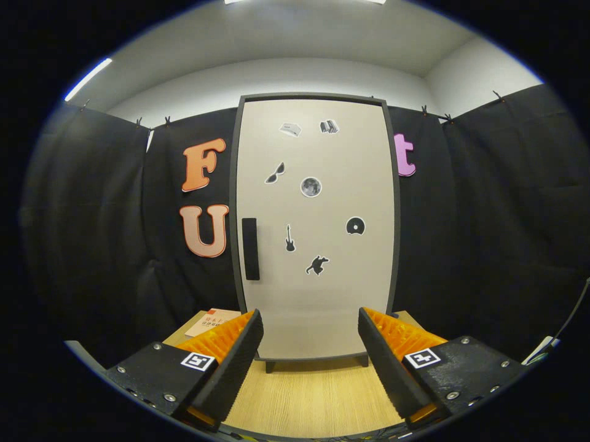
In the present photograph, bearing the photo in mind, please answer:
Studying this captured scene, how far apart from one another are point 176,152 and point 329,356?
1.279m

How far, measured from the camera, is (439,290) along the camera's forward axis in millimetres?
930

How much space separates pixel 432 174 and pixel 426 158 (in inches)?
4.43

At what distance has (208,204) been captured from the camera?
3.126 ft

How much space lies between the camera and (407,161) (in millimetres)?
960

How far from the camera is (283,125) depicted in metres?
0.361

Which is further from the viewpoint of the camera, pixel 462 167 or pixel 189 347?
pixel 462 167

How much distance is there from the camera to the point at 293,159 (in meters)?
0.362

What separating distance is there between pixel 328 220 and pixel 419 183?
903mm

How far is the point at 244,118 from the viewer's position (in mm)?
361

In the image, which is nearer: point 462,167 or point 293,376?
point 293,376

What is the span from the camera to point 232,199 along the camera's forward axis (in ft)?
1.209

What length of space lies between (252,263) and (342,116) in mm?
383

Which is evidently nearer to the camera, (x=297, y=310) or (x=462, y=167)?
(x=297, y=310)

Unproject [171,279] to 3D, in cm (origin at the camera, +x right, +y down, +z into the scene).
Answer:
(-70.7, 36.8, 93.9)

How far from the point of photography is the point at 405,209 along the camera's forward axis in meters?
0.967

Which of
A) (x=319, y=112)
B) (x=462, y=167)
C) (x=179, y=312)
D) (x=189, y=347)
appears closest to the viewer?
(x=189, y=347)

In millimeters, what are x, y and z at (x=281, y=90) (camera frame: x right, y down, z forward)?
(-98, -930, 996)

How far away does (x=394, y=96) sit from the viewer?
38.83 inches

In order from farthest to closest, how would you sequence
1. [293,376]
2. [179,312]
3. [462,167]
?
[179,312], [462,167], [293,376]

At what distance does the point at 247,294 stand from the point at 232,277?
64.0cm

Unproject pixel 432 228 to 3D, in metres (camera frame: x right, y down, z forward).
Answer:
(0.776, 0.042, 0.946)

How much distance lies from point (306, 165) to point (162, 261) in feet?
3.390
